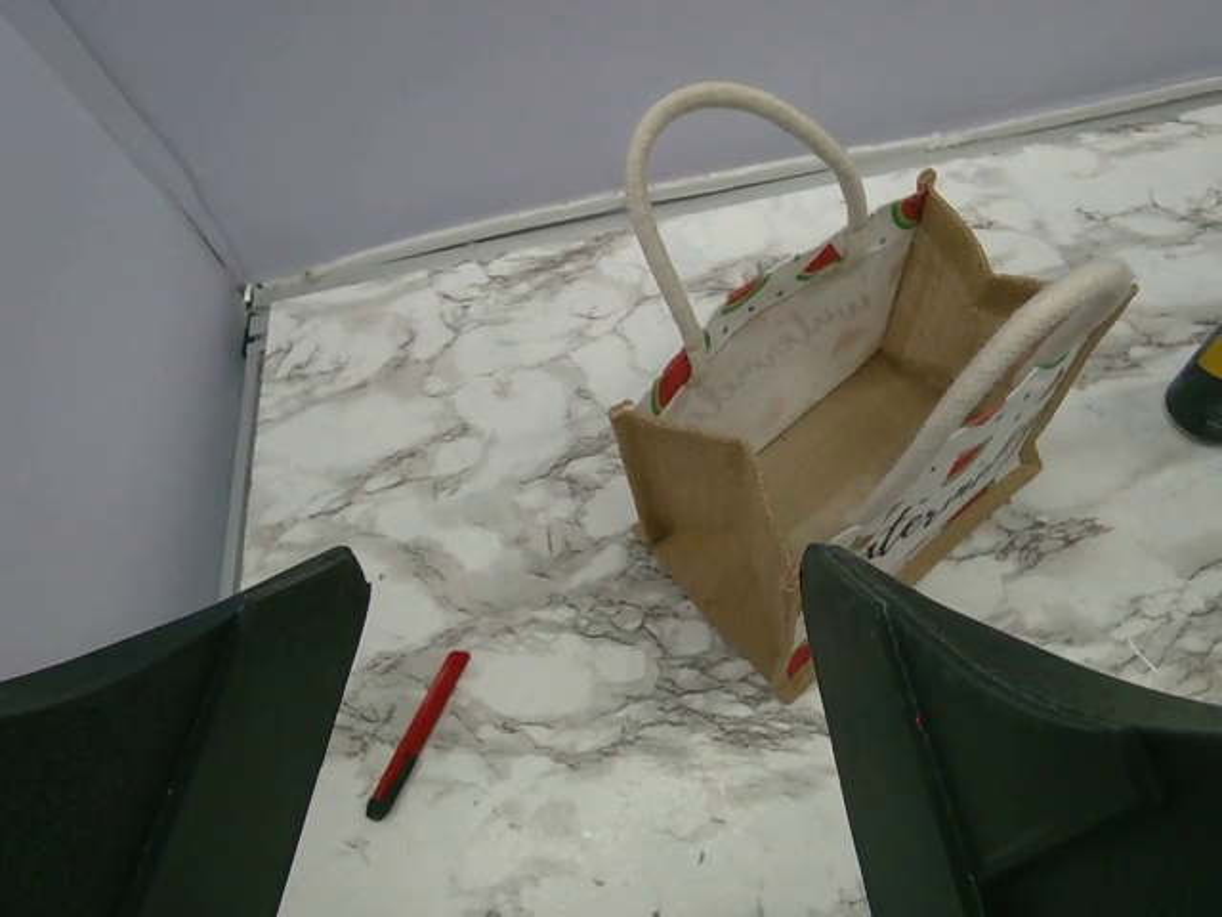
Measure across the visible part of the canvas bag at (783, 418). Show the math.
Physical size ≈ 24.5 cm
Opposite edges: (694, 602), (890, 202)
Size in the image = √((890 - 694)² + (602 - 202)²) = 445 px
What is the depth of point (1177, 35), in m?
0.584
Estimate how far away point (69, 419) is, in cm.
43.8
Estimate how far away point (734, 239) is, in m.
0.590
